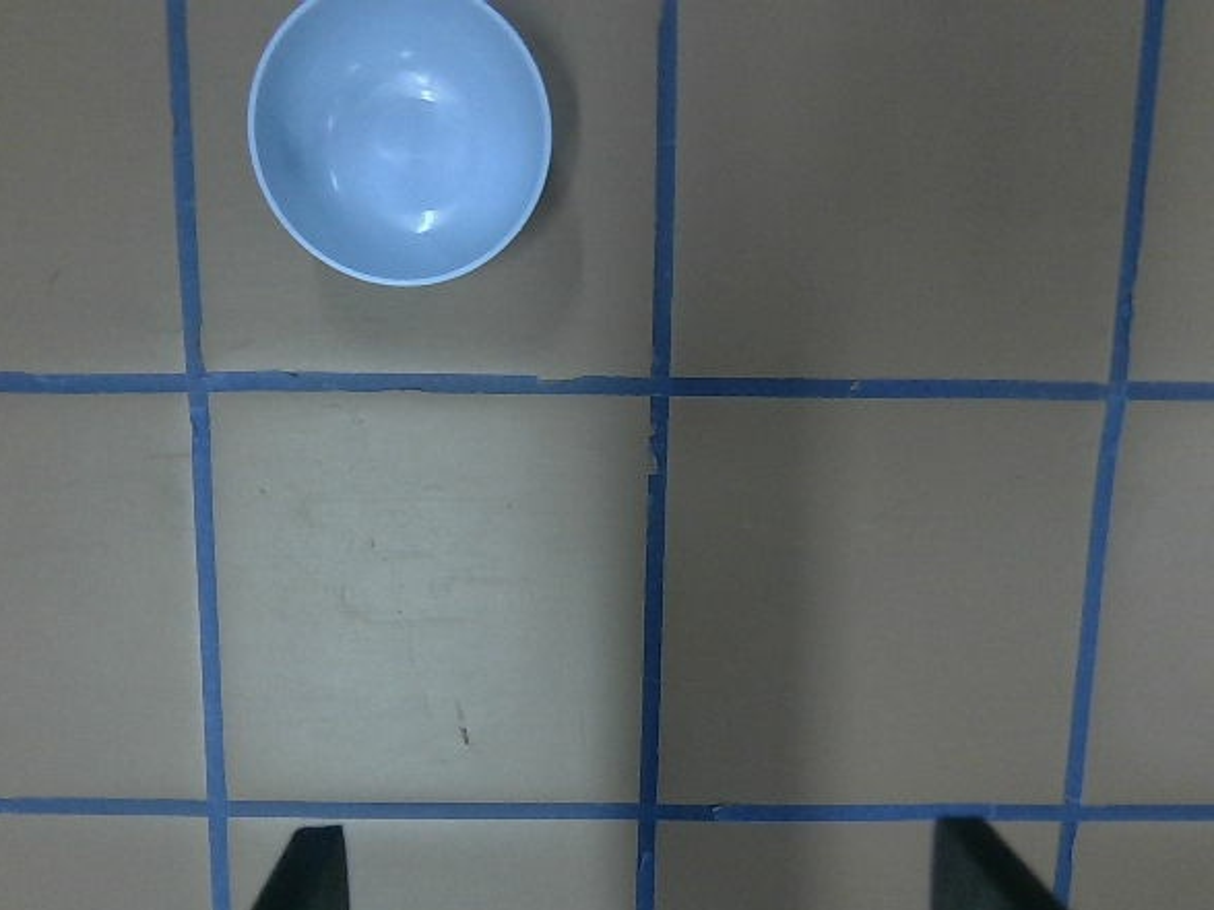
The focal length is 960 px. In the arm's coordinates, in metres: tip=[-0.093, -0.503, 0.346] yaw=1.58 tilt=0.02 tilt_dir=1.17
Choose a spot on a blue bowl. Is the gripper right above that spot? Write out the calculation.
Blue bowl: at (399, 112)
Spot straight below the gripper: (575, 526)
Offset right in the picture ≈ -0.081 m
Offset up in the picture ≈ 0.210 m
Picture right, in the arm's axes = (cos(yaw), sin(yaw)) = (cos(1.58), sin(1.58)) = (-0.009, 1.000)
Picture up, in the arm's axes = (-sin(yaw), cos(yaw)) = (-1.000, -0.009)
Move = offset right × picture right + offset up × picture up = -0.081 × (-0.009, 1.000) + 0.210 × (-1.000, -0.009) = (-0.209, -0.083) m
Goal = tip + move = (-0.093, -0.503) + (-0.209, -0.083) = (-0.302, -0.586) m
Distance to move = √((-0.209)² + (-0.083)²) = 0.225 m
Lined up (within 0.02 m)? 0.225 ≥ 0.02, so no
